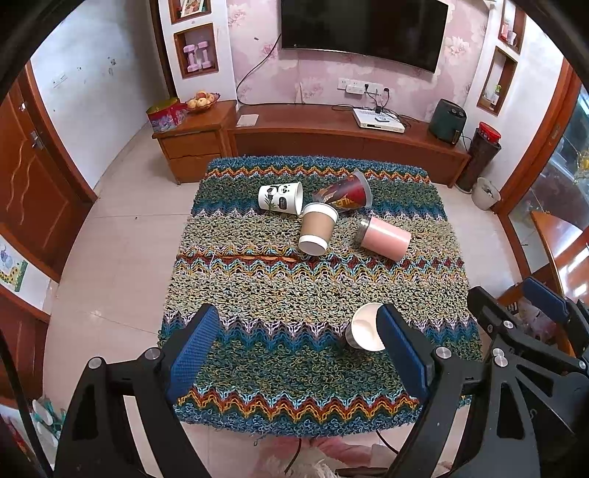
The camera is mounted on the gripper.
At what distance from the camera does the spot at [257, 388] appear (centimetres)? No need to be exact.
32 centimetres
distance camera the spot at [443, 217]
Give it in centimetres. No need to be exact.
51 centimetres
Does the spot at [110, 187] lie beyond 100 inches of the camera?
No
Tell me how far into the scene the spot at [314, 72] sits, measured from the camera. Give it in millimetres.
1243 millimetres
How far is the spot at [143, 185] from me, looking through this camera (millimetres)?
1543 millimetres
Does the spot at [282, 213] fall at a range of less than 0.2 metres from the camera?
No
